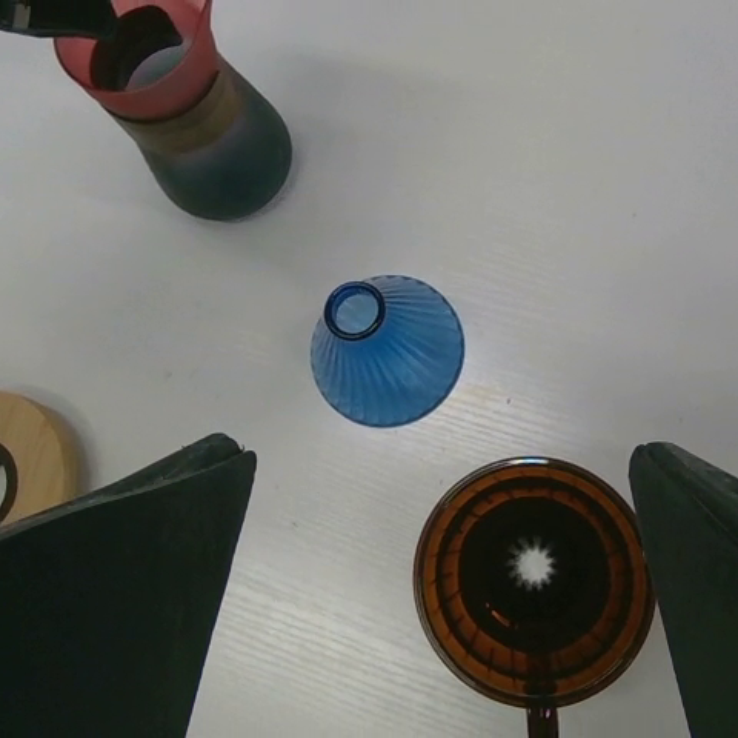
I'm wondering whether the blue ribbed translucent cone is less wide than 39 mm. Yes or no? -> no
